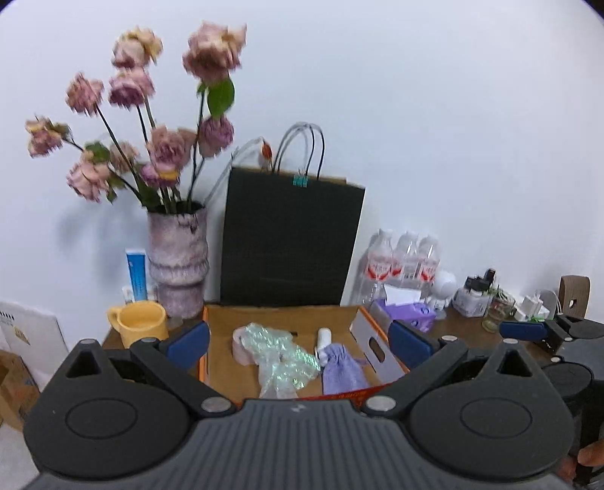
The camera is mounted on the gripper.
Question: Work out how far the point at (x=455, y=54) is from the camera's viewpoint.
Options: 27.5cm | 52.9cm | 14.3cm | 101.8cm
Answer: 52.9cm

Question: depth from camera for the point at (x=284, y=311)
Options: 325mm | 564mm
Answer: 564mm

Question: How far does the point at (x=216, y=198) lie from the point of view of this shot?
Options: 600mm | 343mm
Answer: 600mm

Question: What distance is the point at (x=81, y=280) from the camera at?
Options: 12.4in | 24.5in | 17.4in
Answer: 24.5in

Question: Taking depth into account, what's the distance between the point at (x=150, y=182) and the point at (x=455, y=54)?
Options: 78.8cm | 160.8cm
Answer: 78.8cm

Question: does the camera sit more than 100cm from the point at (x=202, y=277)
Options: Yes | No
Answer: No

